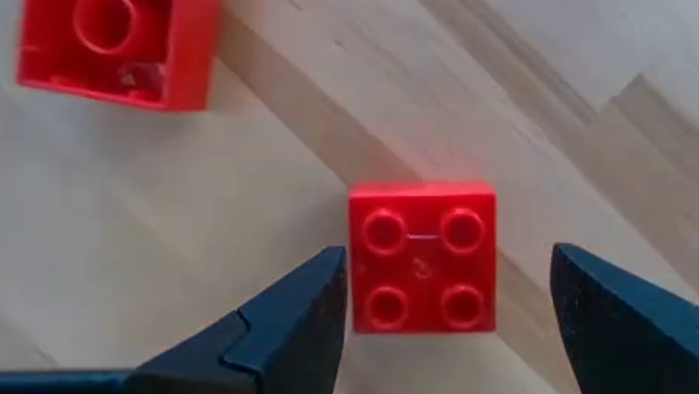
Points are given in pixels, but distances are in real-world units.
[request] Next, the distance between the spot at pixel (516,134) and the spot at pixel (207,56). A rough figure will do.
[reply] 3 inches
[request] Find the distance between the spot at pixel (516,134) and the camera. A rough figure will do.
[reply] 5 inches
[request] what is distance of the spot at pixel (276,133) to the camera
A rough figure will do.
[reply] 5 inches
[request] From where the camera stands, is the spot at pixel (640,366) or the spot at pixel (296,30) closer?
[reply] the spot at pixel (640,366)
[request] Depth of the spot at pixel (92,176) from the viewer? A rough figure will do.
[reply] 5 inches
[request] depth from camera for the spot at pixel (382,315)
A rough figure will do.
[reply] 4 inches
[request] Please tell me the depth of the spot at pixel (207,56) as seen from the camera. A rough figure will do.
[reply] 5 inches
